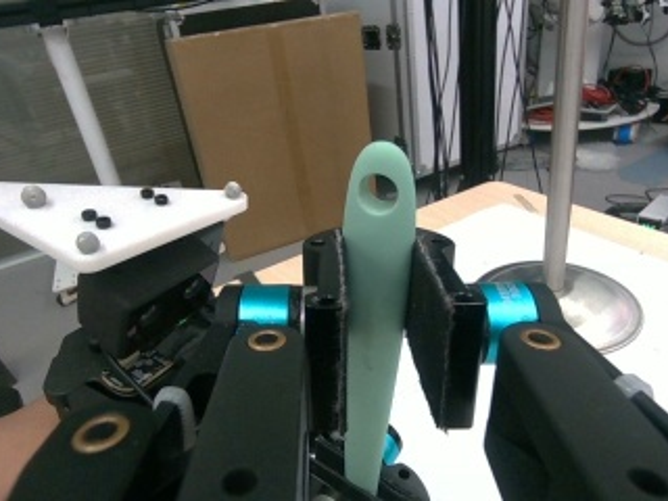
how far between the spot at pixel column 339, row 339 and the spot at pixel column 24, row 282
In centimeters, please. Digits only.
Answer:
257.6
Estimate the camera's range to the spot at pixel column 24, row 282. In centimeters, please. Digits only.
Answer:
216.4
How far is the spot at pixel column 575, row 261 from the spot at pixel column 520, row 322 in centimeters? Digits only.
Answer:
47.8
